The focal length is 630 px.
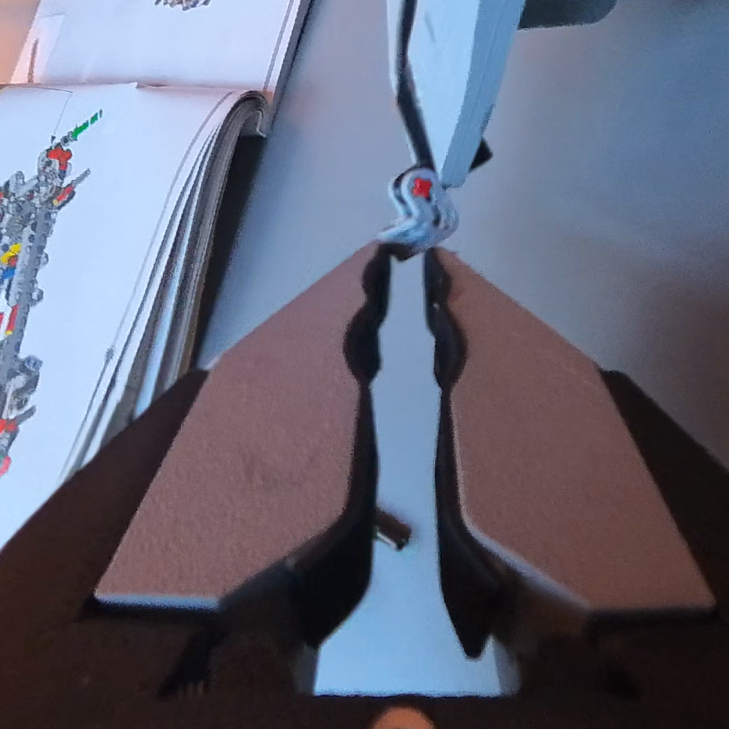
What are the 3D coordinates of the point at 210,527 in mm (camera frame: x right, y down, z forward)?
(-17, 18, 75)

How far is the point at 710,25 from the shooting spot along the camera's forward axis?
160mm

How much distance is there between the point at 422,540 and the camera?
0.176 metres

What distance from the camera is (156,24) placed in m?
0.284

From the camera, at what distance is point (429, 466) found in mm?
179

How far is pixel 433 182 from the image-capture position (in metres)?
0.129

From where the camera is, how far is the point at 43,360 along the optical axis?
247 millimetres

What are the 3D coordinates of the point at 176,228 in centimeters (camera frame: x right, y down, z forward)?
(-6.4, -4.8, 21.9)

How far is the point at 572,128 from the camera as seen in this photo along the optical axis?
0.577ft

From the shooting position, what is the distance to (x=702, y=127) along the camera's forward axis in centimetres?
15.6

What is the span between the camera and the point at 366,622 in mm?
180

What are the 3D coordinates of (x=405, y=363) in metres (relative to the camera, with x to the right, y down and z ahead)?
(0.013, -0.001, 0.189)
